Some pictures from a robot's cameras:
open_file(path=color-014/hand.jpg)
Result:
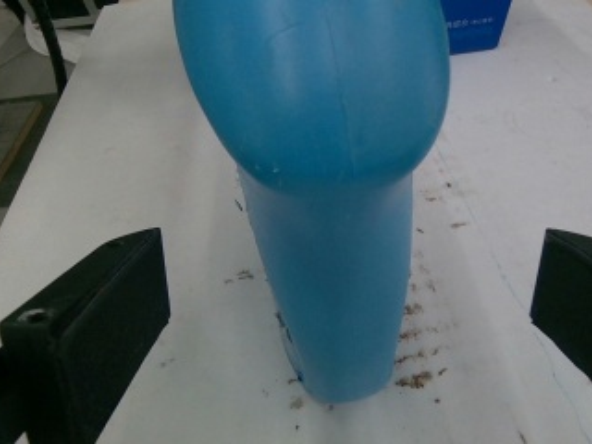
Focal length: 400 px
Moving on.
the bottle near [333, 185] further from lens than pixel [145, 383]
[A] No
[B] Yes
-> A
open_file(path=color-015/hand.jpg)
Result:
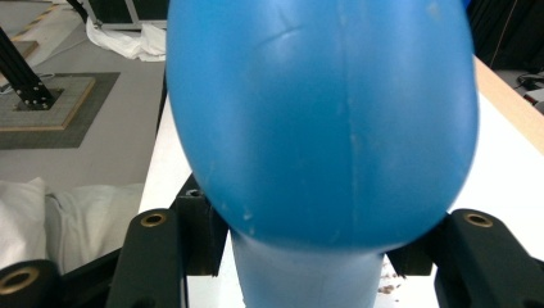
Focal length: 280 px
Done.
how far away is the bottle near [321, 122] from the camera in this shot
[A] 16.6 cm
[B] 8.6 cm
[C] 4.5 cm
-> C
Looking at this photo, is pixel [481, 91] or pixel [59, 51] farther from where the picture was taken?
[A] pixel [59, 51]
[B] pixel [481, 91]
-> A
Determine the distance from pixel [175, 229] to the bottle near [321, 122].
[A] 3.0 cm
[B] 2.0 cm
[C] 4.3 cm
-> C
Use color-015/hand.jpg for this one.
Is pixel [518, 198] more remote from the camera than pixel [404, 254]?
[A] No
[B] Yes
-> B
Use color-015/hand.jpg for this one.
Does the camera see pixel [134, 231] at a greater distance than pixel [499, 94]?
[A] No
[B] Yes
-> A
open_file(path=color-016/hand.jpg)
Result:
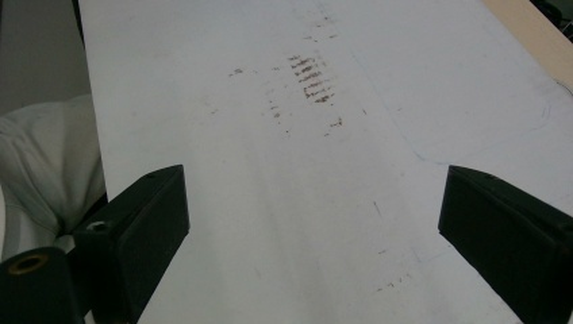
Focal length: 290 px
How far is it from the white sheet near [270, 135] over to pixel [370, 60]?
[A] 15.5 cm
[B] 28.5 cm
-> A
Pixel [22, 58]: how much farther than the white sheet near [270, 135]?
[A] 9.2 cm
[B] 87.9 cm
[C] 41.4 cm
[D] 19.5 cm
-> B
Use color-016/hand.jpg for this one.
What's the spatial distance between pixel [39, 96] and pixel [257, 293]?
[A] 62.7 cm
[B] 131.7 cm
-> B
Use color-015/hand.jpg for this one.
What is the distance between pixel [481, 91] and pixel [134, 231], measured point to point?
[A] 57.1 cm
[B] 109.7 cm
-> A
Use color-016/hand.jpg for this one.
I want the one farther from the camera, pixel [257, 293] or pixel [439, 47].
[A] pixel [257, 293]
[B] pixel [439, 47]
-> B
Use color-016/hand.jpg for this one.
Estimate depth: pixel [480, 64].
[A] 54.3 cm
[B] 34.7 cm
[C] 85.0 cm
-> B
